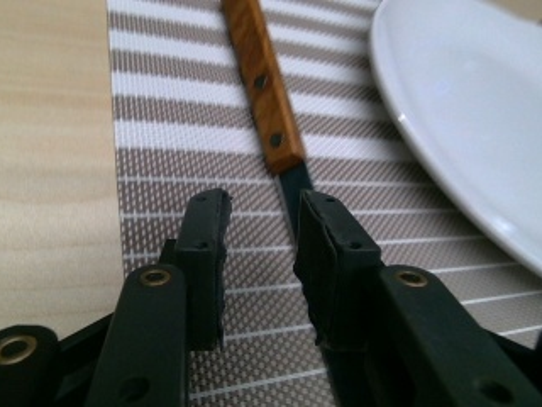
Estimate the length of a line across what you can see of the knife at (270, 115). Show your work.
Real size ~ 1.5 cm
Edge pixels: (255, 120), (291, 110)
Apparent size = sqrt((291 - 255)**2 + (120 - 110)**2) = 37 px
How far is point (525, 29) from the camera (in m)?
0.238
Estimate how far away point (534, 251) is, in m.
0.136
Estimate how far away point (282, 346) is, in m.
0.106
